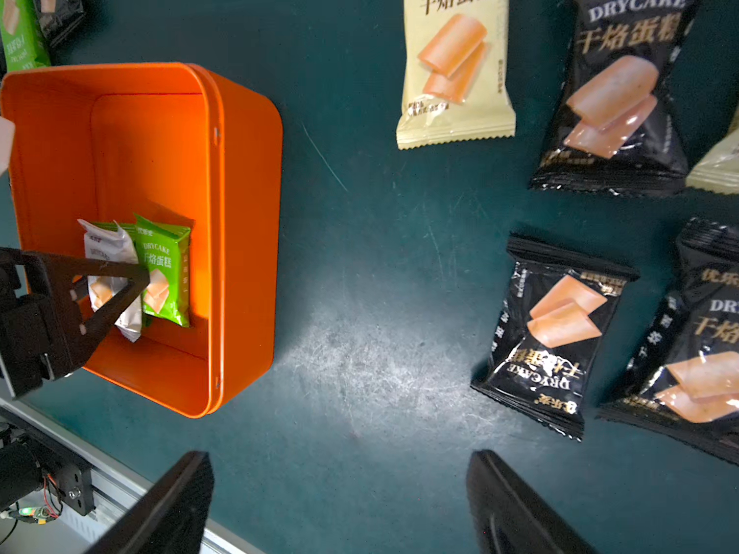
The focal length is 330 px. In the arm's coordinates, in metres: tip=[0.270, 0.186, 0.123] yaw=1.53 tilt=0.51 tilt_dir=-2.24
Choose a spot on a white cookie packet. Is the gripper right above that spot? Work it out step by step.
White cookie packet: at (104, 248)
Spot straight below the gripper: (416, 347)
Offset right in the picture ≈ -0.223 m
Offset up in the picture ≈ 0.051 m
Picture right, in the arm's axes = (cos(yaw), sin(yaw)) = (cos(1.53), sin(1.53)) = (0.041, 0.999)
Picture up, in the arm's axes = (-sin(yaw), cos(yaw)) = (-0.999, 0.041)
Move = offset right × picture right + offset up × picture up = -0.223 × (0.041, 0.999) + 0.051 × (-0.999, 0.041) = (-0.060, -0.221) m
Target = tip + move = (0.270, 0.186) + (-0.060, -0.221) = (0.210, -0.035) m
Distance to move = √((-0.060)² + (-0.221)²) = 0.229 m
Lined up (within 0.02 m)? 0.229 ≥ 0.02, so no
